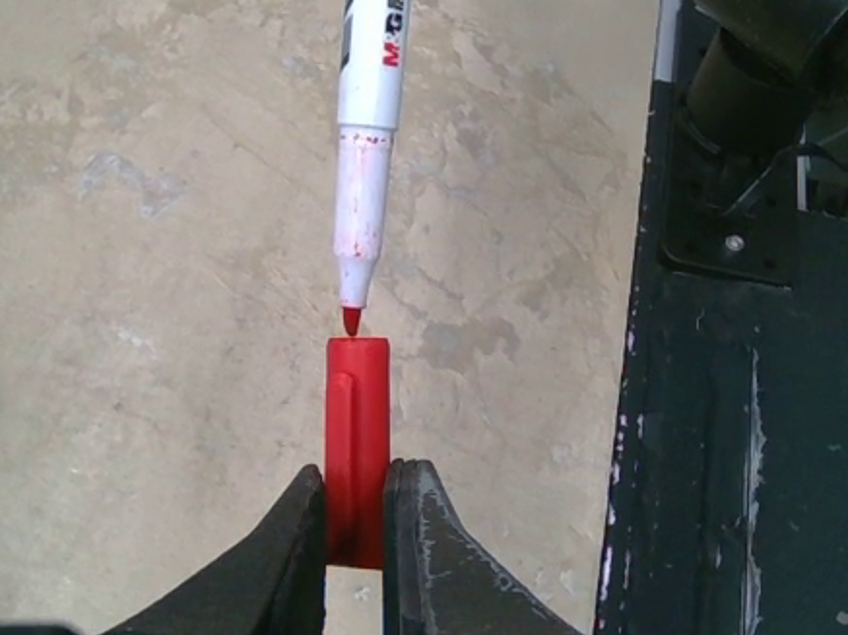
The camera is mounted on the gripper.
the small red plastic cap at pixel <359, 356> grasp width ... 0.4 inches.
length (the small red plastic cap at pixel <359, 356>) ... 1.4 inches.
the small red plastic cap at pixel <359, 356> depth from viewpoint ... 5.5 inches.
